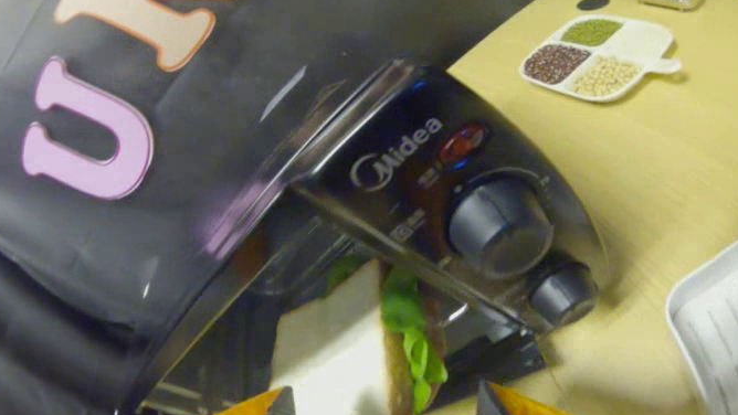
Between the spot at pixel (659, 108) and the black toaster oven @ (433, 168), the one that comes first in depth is the black toaster oven @ (433, 168).
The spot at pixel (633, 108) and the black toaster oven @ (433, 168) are 257 mm apart.
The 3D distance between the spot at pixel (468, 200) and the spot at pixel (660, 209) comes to 177 mm.
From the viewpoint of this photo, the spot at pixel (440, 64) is 570 mm away.
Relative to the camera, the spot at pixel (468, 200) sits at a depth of 120 mm.
